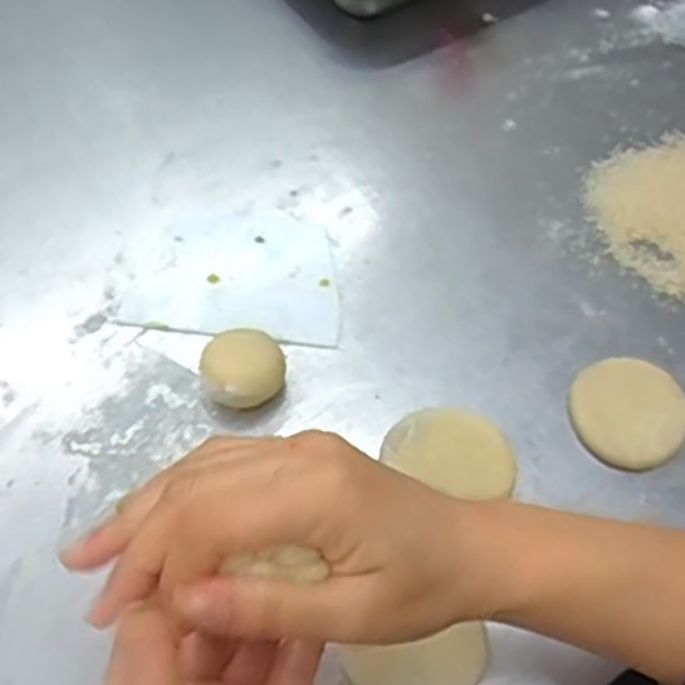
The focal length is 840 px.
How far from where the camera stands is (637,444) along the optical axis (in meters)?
0.44

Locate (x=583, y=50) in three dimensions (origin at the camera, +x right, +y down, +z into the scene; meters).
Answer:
(0.181, -0.219, 0.621)

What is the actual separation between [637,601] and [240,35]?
47.8 centimetres

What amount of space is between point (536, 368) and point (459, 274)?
0.08 metres

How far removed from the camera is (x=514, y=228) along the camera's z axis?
53.0cm

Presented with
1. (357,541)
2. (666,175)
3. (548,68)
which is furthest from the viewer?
(548,68)

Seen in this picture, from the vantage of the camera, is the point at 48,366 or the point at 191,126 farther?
the point at 191,126

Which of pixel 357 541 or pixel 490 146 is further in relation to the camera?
pixel 490 146

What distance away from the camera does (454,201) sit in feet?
1.77

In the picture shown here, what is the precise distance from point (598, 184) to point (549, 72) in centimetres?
11.4

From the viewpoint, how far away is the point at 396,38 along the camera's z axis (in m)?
0.63

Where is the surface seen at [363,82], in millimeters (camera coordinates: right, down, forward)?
(15, -185, 596)

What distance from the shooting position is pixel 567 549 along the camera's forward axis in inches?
11.96

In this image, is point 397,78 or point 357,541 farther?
point 397,78

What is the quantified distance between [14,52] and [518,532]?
0.50 m

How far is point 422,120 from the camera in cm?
57.5

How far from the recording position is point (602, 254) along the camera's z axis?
0.52m

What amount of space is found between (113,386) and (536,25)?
1.350 ft

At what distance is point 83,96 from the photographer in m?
0.58

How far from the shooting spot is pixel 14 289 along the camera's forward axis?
50.0cm

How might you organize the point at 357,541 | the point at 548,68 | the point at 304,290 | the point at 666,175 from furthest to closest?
the point at 548,68, the point at 666,175, the point at 304,290, the point at 357,541

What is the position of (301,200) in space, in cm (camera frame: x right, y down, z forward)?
(-2.6, -9.0, 53.7)

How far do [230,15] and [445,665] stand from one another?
0.47 m
